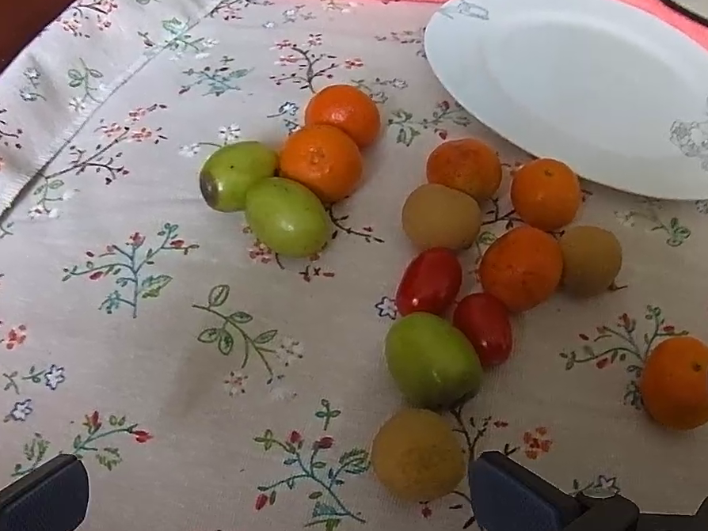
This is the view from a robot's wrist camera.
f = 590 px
Which has the larger distance to the camera, the white plate or the green fruit?
A. the white plate B. the green fruit
A
Quick check: width of the brown kiwi?
A. 3 millimeters B. 6 millimeters C. 27 millimeters D. 13 millimeters
C
What's the depth of the lone orange in this frame?
A. 168 millimeters B. 95 millimeters
A
The floral tablecloth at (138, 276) vs the brown kiwi, which is nearer the lens?
A. the floral tablecloth B. the brown kiwi
B
